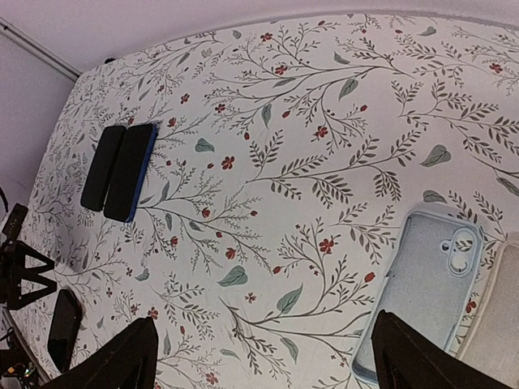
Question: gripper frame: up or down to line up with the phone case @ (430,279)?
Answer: Down.

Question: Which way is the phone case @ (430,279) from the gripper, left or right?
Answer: right

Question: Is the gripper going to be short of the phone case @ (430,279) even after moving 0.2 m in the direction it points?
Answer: No.

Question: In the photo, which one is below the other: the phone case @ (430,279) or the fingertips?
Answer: The fingertips.

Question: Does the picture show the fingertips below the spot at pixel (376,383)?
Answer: No.

